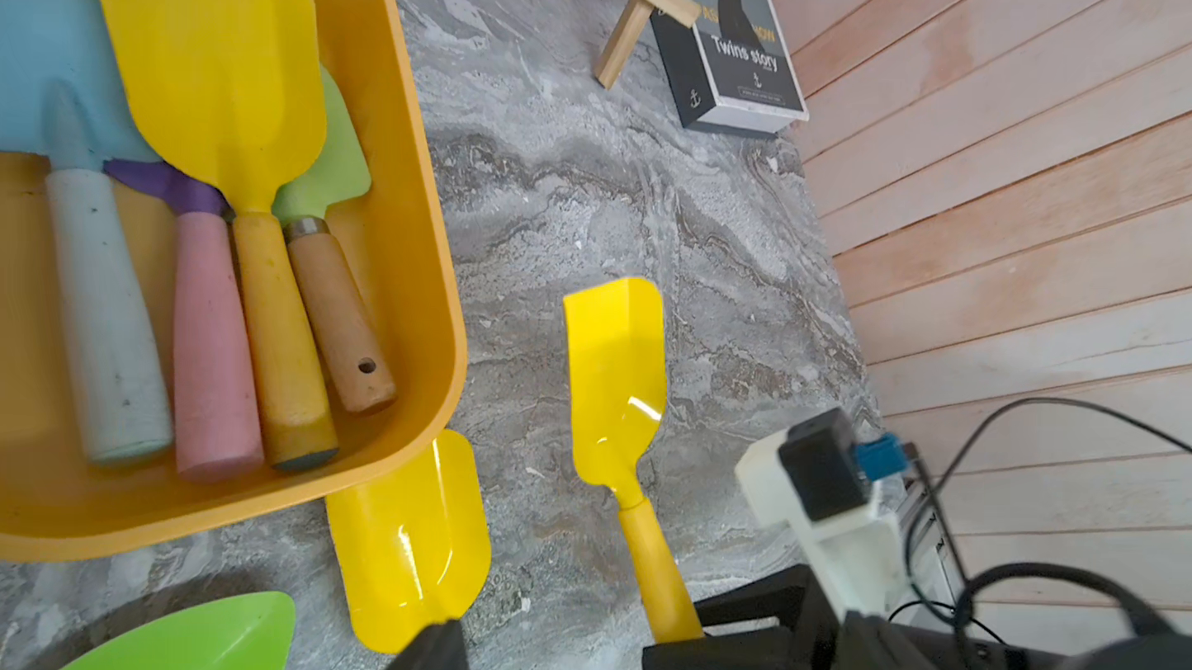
Depth to the white handle at (119, 387), please.
(A) 0.191 m
(B) 0.289 m
(C) 0.126 m
(A)
What distance is the pink handle at (213, 373) from the camera at?
(A) 0.448 m
(B) 0.042 m
(C) 0.204 m
(D) 0.093 m
(C)
What is the distance between the camera and the blue shovel at (9, 68)?
(A) 0.196 m
(B) 0.099 m
(C) 0.139 m
(D) 0.070 m
(A)
